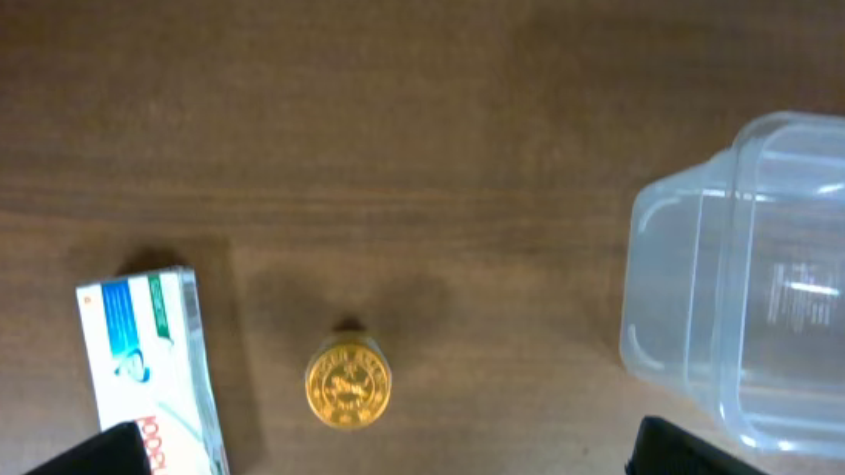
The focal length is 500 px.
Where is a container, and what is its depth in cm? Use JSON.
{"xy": [802, 219], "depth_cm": 30.0}
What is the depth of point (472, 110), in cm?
28.7
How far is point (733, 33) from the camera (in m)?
0.299
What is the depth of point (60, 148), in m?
0.270
